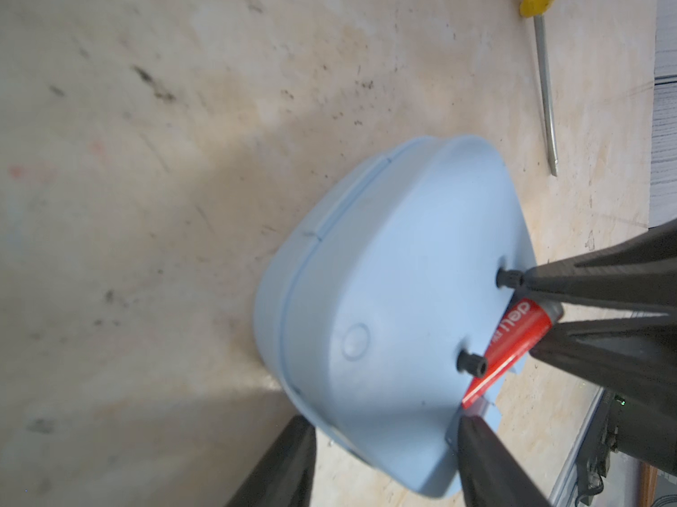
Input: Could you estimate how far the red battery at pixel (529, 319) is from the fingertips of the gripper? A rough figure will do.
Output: about 2 inches
